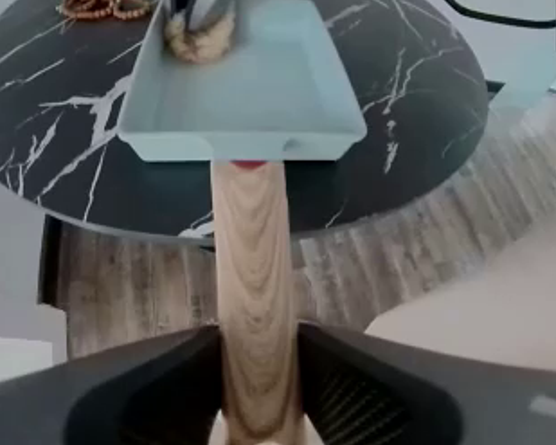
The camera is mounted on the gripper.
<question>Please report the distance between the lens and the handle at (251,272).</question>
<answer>11.0 centimeters</answer>
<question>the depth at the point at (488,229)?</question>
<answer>104.4 centimeters</answer>
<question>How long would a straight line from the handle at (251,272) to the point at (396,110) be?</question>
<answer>22.1 centimeters</answer>
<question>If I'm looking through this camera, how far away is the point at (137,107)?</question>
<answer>16.5 centimeters</answer>
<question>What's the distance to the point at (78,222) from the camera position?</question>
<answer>15.4 centimeters</answer>
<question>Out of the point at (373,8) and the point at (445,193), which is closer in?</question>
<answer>the point at (373,8)</answer>
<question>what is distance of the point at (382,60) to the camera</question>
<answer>27.1 centimeters</answer>
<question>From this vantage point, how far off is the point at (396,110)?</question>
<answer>23.9 centimeters</answer>
